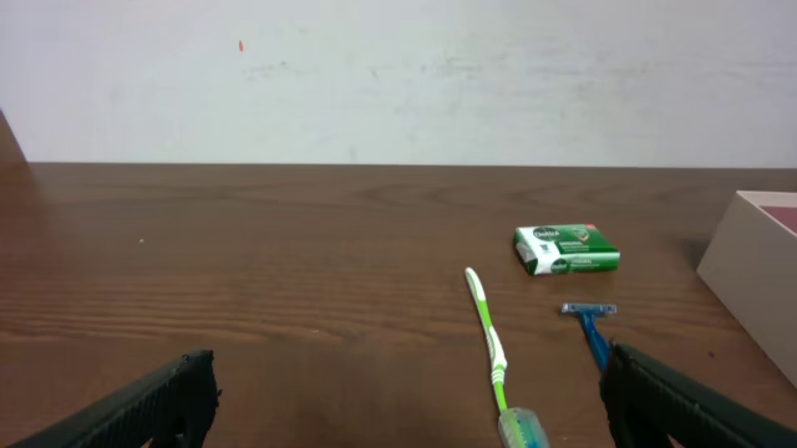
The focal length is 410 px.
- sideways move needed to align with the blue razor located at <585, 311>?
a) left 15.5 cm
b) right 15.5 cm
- b
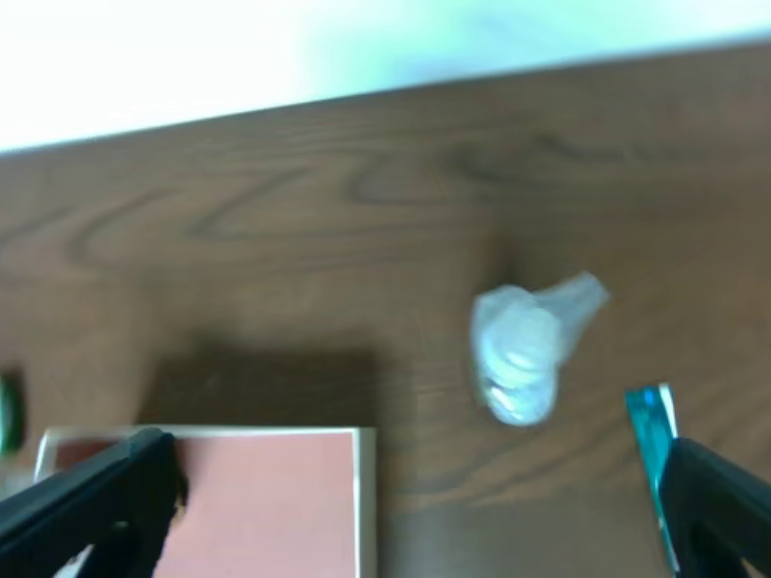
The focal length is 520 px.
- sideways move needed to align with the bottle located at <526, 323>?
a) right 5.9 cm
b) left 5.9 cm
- a
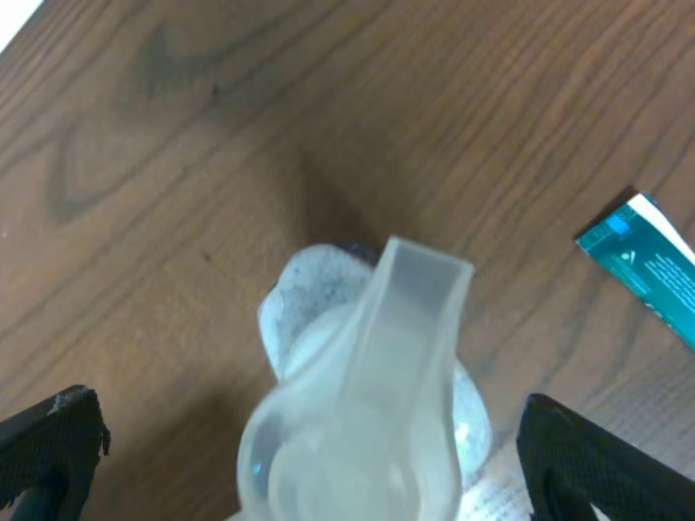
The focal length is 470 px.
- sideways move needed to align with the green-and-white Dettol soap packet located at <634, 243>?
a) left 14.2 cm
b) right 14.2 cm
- b
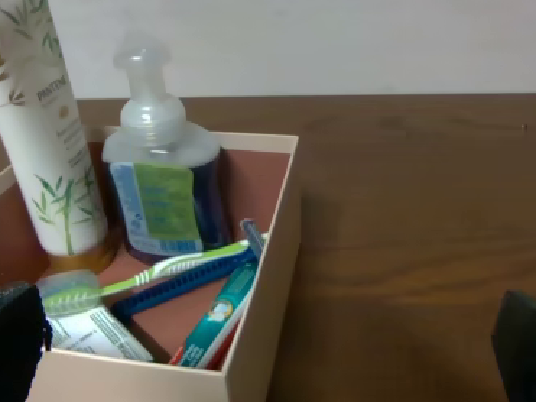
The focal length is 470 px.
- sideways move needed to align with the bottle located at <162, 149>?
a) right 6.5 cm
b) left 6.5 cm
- b
